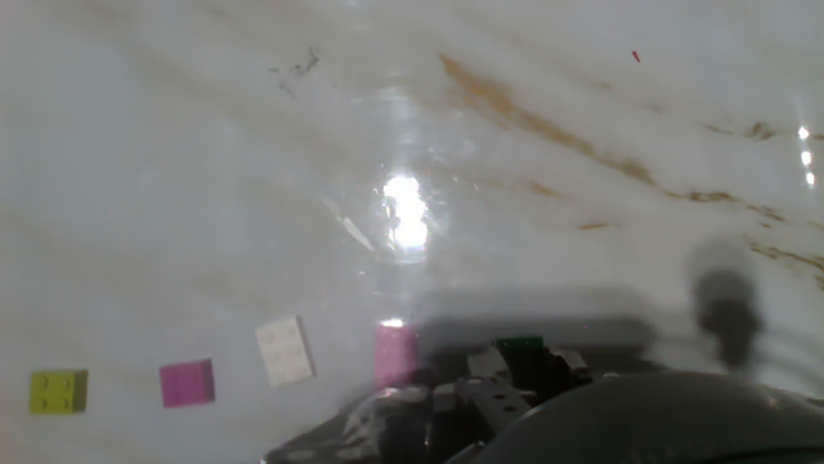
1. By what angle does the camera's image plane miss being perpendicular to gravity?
around 3 degrees
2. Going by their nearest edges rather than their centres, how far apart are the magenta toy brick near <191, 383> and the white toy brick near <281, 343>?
around 0.021 m
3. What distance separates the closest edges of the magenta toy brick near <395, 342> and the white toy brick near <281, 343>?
around 0.023 m
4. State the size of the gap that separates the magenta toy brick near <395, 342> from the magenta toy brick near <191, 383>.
around 0.061 m
